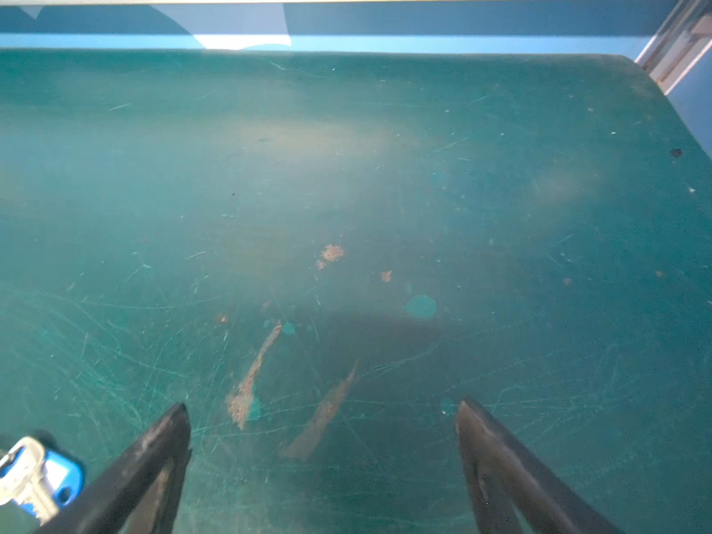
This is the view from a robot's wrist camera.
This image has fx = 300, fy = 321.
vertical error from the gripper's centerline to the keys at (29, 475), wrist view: down 3.3 inches
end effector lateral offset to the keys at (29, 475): left 5.8 inches
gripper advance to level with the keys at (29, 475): 1.1 inches
